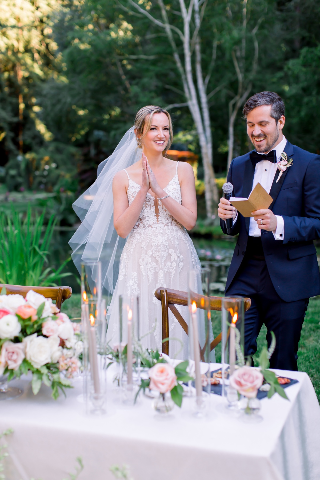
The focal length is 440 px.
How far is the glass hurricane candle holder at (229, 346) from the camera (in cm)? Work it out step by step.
Endpoints: (232, 297), (232, 409)
Actual size ≈ 36.5 cm
Size in the image = 409 - 297 = 112 px
Distance from the camera = focal length · actual size / size in the image = 440 · 36.5 / 112 = 143.4 cm
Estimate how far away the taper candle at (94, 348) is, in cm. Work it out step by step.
Endpoints: (90, 314), (96, 394)
Actual size ≈ 25.5 cm
Size in the image = √((96 - 90)² + (394 - 314)²) = 80 px
Distance from the camera = focal length · actual size / size in the image = 440 · 25.5 / 80 = 140.2 cm
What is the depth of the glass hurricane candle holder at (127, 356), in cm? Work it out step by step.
Endpoints: (129, 296), (129, 405)
Actual size ≈ 36.8 cm
Size in the image = 405 - 296 = 109 px
Distance from the camera = focal length · actual size / size in the image = 440 · 36.8 / 109 = 148.6 cm
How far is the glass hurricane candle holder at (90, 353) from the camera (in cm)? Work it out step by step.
Endpoints: (85, 293), (89, 413)
Actual size ≈ 40.0 cm
Size in the image = √((89 - 85)² + (413 - 293)²) = 120 px
Distance from the camera = focal length · actual size / size in the image = 440 · 40.0 / 120 = 146.7 cm
